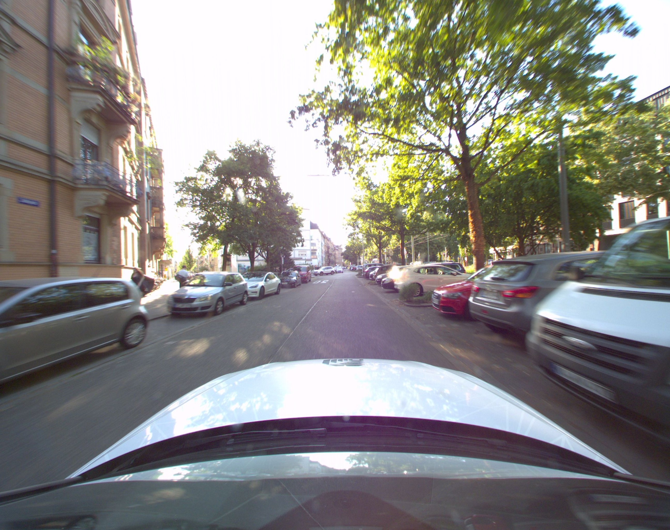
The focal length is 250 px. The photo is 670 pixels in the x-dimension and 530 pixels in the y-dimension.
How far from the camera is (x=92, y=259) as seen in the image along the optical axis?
10427 mm

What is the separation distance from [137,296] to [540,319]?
6.91 meters

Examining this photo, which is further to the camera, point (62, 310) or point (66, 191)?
point (66, 191)

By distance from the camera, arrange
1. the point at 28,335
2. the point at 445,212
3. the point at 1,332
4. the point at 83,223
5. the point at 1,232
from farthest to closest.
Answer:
the point at 445,212
the point at 83,223
the point at 1,232
the point at 28,335
the point at 1,332

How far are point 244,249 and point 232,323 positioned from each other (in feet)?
107

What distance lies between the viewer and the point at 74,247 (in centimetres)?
915

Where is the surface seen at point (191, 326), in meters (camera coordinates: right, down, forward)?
(-4.14, 1.73, 7.01)

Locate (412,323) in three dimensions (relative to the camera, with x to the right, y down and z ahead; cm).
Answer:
(182, 149, 630)

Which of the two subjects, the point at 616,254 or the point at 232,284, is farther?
the point at 232,284

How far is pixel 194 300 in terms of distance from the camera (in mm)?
8057

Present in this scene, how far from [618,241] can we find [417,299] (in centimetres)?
683

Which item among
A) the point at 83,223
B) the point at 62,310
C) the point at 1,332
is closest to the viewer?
the point at 1,332

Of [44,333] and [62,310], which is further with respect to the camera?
[62,310]

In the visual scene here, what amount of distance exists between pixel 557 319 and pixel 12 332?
21.3 feet

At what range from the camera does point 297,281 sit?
22642mm

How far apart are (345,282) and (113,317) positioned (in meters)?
22.2

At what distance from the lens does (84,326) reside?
164 inches

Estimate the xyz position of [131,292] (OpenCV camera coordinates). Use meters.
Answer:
(-4.36, 0.60, 5.25)

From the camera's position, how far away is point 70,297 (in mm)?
5237

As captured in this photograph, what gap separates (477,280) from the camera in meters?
5.13

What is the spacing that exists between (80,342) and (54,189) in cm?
780

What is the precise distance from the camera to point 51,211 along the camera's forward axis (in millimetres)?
8385

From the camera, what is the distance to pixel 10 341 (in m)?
3.27
